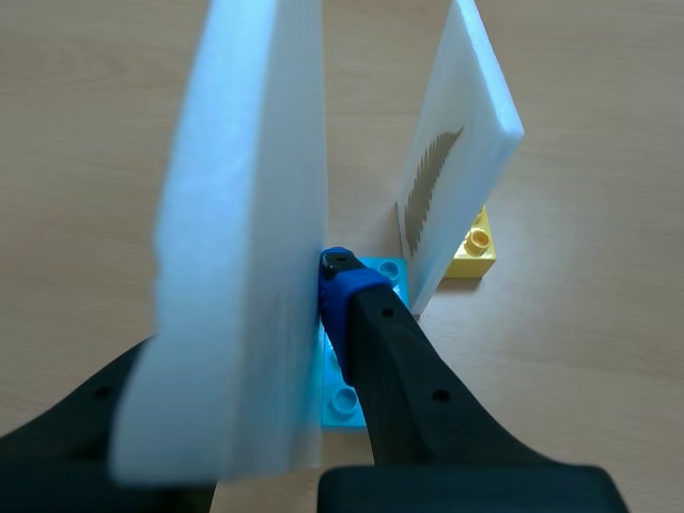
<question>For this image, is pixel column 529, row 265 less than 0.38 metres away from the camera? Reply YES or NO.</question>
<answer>YES.</answer>
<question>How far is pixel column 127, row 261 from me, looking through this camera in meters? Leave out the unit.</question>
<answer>0.207</answer>
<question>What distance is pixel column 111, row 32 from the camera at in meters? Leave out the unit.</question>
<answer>0.288</answer>
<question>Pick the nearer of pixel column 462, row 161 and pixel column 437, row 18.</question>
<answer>pixel column 462, row 161</answer>
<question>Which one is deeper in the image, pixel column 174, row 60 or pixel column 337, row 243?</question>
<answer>pixel column 174, row 60</answer>
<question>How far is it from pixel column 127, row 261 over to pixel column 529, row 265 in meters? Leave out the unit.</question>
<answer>0.200</answer>
